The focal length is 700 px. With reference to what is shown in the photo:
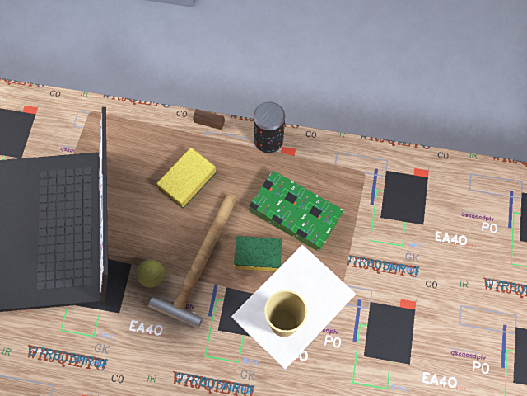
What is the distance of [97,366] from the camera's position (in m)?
1.384

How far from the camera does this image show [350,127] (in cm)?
236.4

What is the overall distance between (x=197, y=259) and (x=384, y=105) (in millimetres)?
1191

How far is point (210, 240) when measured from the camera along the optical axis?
145.1 centimetres

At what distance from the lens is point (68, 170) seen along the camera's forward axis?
4.985 ft

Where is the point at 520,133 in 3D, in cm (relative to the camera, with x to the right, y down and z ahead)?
(86.9, -21.9, 236.0)

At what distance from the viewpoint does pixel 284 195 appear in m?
1.474

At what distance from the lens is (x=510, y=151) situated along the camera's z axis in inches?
91.95

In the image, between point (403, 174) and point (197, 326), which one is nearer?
point (197, 326)

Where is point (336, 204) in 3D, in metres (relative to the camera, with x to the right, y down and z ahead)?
(0.158, 0.013, 1.509)

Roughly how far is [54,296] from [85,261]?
0.092 meters

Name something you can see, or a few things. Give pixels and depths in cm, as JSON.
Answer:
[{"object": "cup", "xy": [286, 312], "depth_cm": 115.1}, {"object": "ball", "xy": [150, 273], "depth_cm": 139.4}]

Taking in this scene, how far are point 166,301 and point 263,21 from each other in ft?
4.599

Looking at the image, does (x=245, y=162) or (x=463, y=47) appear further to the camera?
(x=463, y=47)

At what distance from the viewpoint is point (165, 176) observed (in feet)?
4.896

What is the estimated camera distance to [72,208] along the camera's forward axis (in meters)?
1.488

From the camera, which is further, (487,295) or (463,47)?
(463,47)

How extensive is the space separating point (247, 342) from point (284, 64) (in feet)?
4.257
